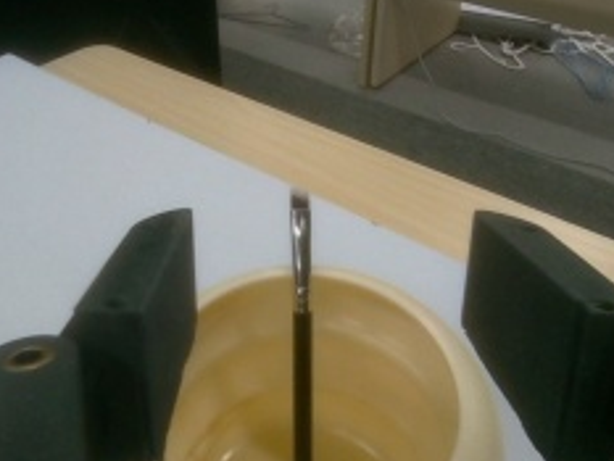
- Identify whichever of point <599, 106> and the stick seen at <301, 333> lies farther from the camera. Reply in plain English.
- Point <599, 106>.
- Is point <119, 399> out past 0.11 m from the camera?
- No
- What's the distance between point <459, 32> and the stick seen at <301, 333> (m)? Reply in plain English.
- They're about 2.23 m apart.
- If I drew a straight line from point <90, 375> to point <583, 9>, how long would it be (m)? Reply in plain English.
- 1.59 m
- Can you tell me whether point <90, 375> or point <583, 9> is closer to the camera? Reply in plain English.
- Looks like point <90, 375>.
- Okay, point <459, 32> versus point <422, 159>: which one's closer to the camera? Reply in plain English.
- Should be point <422, 159>.
